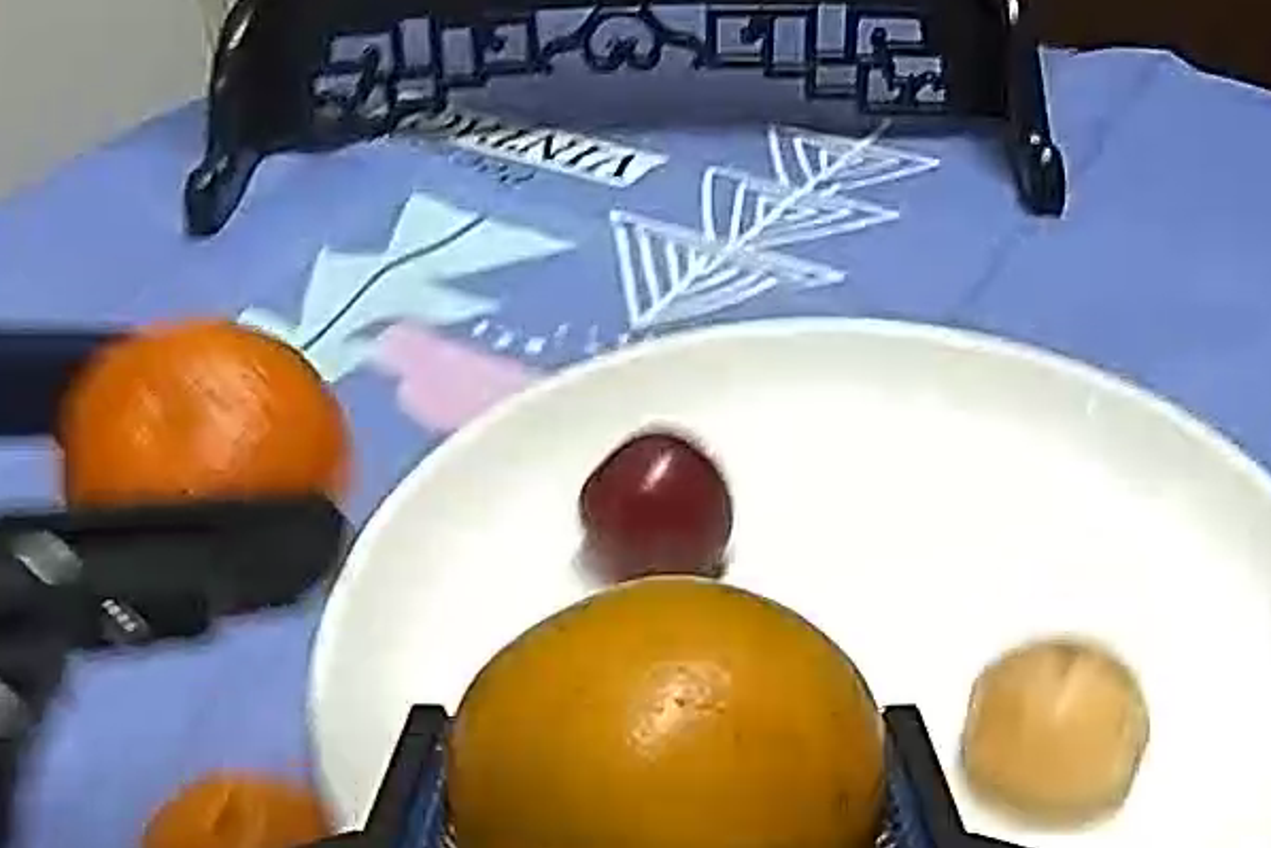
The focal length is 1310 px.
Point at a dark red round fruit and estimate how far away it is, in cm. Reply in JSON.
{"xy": [655, 513], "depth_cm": 33.2}
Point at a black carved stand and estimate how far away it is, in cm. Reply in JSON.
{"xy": [324, 54], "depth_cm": 59.5}
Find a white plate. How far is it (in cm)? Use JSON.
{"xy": [951, 494], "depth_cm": 37.6}
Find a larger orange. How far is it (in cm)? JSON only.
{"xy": [666, 772], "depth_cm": 9.5}
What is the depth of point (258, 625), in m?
0.351
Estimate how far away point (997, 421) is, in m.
0.385
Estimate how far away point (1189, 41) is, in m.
1.168
